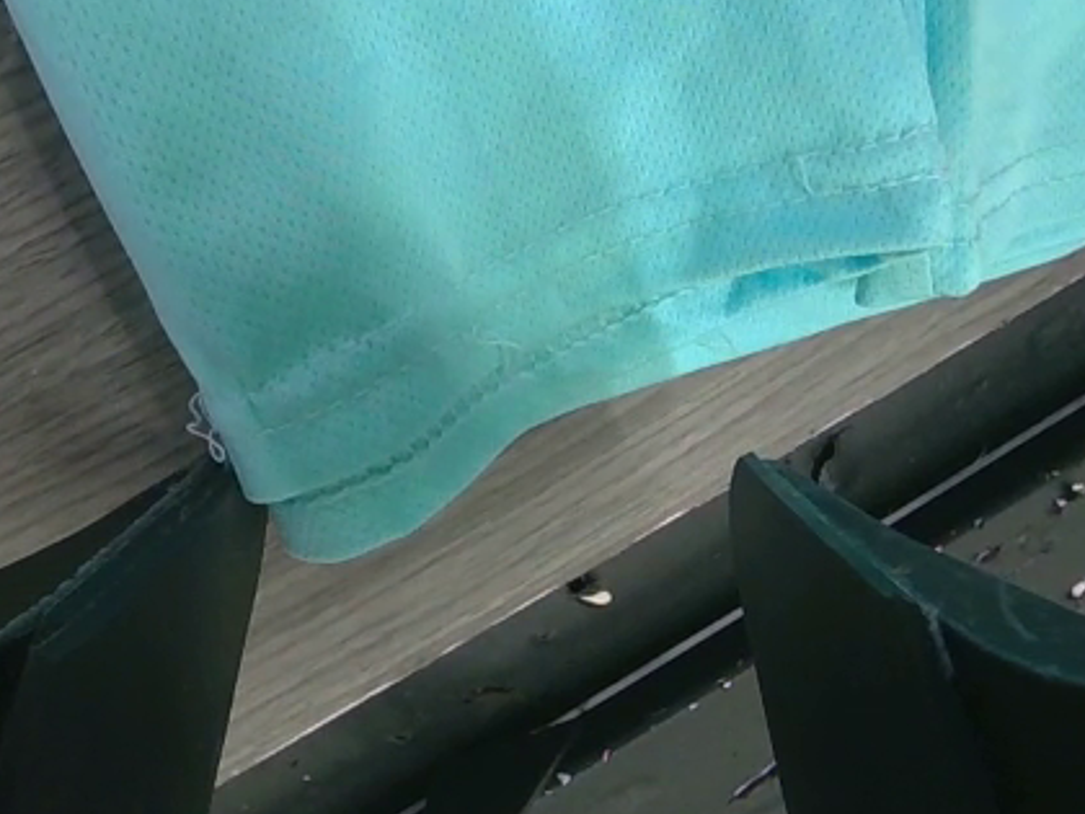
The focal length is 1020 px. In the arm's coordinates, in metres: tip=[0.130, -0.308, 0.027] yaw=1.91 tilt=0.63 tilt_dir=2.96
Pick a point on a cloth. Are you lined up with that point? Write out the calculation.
Cloth: at (510, 78)
Going straight down, the gripper lands at: (462, 442)
Gap right in the image: about 0.002 m
Gap up in the image: about 0.058 m
Image right, in the arm's axes = (cos(yaw), sin(yaw)) = (cos(1.91), sin(1.91)) = (-0.333, 0.943)
Image up, in the arm's axes = (-sin(yaw), cos(yaw)) = (-0.943, -0.333)
Move = gap right * image right + gap up * image up = 0.002 * (-0.333, 0.943) + 0.058 * (-0.943, -0.333) = (-0.055, -0.017) m
Goal = tip + move = (0.130, -0.308) + (-0.055, -0.017) = (0.075, -0.325) m
Length of the move = sqrt((-0.055)^2 + (-0.017)^2) = 0.058 m
Lined up (within 0.02 m)? 0.058 >= 0.02, so no
